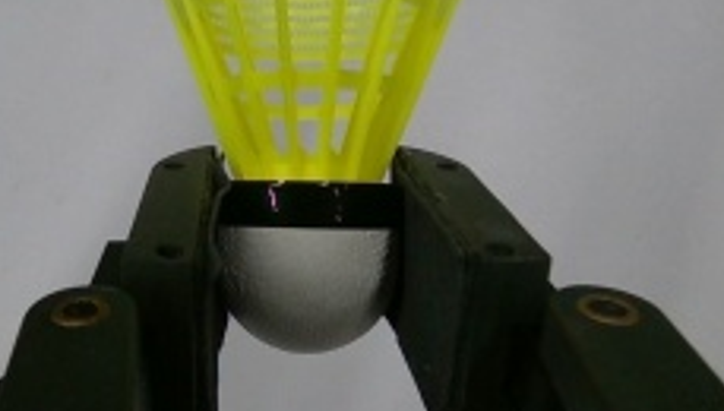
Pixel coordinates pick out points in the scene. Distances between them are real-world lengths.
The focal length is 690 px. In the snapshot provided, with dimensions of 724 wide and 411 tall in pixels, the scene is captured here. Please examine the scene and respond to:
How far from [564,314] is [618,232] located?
0.601ft

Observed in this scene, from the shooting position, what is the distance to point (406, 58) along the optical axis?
0.081 m

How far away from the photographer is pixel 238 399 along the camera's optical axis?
0.225m

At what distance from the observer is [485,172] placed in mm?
249

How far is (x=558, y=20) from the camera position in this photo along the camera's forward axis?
0.881 feet

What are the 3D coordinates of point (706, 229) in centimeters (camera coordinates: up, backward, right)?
(-0.8, -23.8, 10.9)

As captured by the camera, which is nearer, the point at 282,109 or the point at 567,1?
the point at 282,109

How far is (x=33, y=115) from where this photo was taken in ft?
0.884

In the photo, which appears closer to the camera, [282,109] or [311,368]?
[282,109]

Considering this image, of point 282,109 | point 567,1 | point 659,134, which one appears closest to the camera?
point 282,109

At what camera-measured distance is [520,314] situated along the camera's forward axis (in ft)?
0.232

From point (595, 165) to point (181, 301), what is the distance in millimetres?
204

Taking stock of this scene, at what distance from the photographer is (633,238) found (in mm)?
238

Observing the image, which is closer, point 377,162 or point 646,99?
point 377,162

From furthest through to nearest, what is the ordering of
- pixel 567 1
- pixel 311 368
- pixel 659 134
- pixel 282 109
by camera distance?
pixel 567 1
pixel 659 134
pixel 311 368
pixel 282 109

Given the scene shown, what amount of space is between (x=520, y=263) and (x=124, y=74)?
0.793 ft

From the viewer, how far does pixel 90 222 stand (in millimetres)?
251

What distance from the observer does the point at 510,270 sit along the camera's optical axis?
2.71 inches

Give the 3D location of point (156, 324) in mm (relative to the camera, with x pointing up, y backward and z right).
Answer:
(-12, -69, -21)

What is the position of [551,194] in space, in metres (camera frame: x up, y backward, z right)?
(0.004, -0.245, 0.063)

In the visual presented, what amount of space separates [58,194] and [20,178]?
19 mm

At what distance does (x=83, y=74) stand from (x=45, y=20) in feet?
0.123

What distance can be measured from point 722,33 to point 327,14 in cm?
23.1
